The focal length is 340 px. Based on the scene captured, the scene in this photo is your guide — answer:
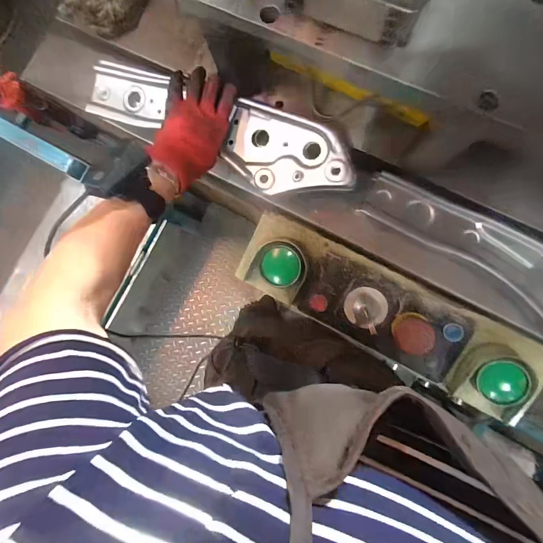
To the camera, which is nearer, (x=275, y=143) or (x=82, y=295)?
(x=82, y=295)

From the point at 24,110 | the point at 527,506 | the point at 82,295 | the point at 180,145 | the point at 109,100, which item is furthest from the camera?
the point at 24,110

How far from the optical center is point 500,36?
1.229 ft

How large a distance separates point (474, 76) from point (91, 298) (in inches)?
20.27

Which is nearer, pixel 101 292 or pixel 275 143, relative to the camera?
pixel 101 292

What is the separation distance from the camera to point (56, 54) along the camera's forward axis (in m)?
0.63

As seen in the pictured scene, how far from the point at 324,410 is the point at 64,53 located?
2.704 feet

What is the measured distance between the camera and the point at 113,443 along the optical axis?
18.8 cm

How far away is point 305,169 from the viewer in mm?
447

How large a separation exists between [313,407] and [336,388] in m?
0.04

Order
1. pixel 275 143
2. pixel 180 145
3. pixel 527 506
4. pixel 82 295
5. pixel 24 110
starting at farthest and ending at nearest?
pixel 24 110, pixel 275 143, pixel 180 145, pixel 82 295, pixel 527 506

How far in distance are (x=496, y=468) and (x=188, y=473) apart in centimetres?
20.3

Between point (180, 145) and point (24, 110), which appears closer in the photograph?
point (180, 145)

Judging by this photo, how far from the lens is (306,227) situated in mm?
578

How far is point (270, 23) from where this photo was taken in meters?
0.34

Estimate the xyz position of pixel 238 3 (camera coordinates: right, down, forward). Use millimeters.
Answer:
(-36, -295, 339)

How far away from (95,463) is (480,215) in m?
0.56

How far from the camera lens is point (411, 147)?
495 mm

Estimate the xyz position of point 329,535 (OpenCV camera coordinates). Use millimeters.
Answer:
(28, 127, 182)

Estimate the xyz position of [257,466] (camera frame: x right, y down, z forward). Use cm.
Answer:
(-0.9, 11.2, 21.2)

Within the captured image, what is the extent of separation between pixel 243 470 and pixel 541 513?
0.18 metres

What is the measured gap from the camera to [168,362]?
54.0 centimetres

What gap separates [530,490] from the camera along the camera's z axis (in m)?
0.24
